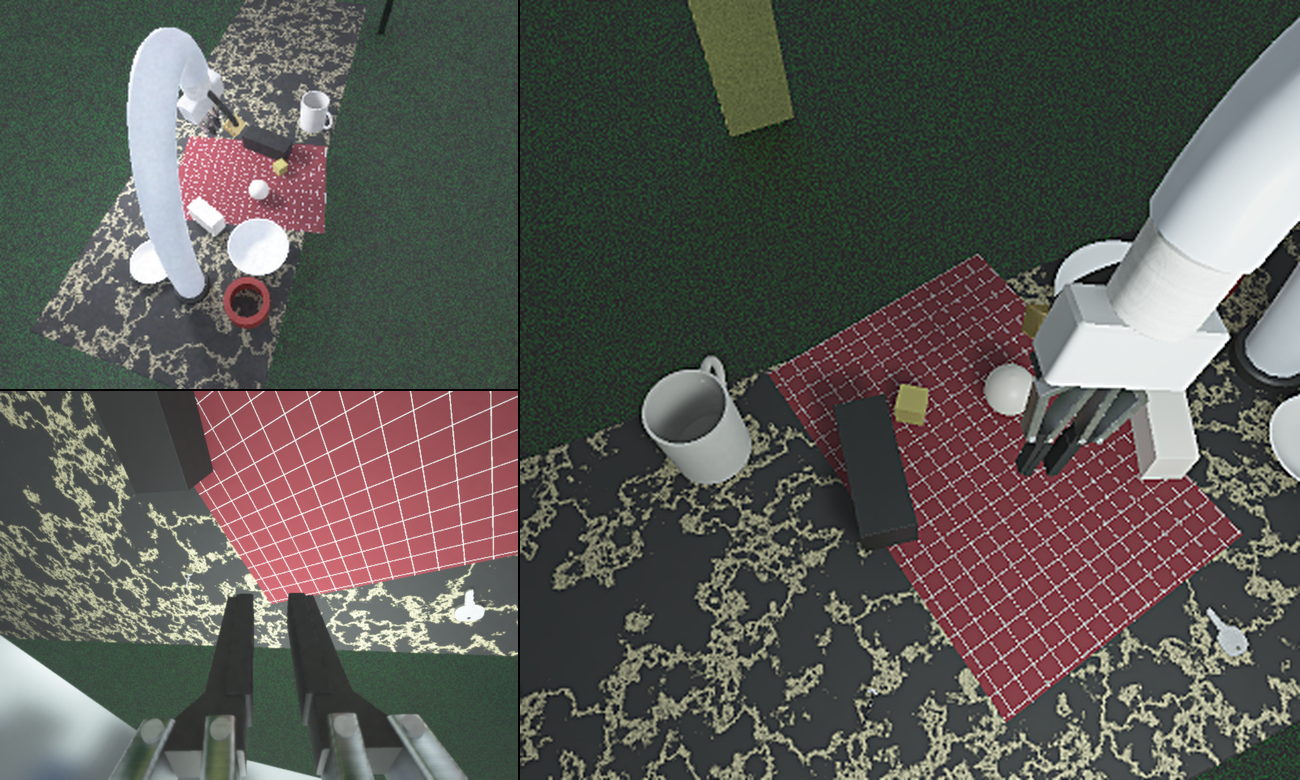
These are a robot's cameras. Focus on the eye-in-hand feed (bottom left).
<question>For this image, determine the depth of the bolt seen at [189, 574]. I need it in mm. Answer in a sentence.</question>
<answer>The bolt seen at [189, 574] lies at roughly 346 mm from the camera.</answer>
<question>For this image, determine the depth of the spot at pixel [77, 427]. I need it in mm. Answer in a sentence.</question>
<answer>The spot at pixel [77, 427] lies at roughly 257 mm from the camera.</answer>
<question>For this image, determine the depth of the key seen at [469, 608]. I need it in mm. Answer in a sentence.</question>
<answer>The key seen at [469, 608] lies at roughly 267 mm from the camera.</answer>
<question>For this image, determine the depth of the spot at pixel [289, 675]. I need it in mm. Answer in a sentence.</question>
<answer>The spot at pixel [289, 675] lies at roughly 1885 mm from the camera.</answer>
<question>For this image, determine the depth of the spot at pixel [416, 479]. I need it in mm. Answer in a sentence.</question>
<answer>The spot at pixel [416, 479] lies at roughly 205 mm from the camera.</answer>
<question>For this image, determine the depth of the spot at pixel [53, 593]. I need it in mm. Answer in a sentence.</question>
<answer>The spot at pixel [53, 593] lies at roughly 515 mm from the camera.</answer>
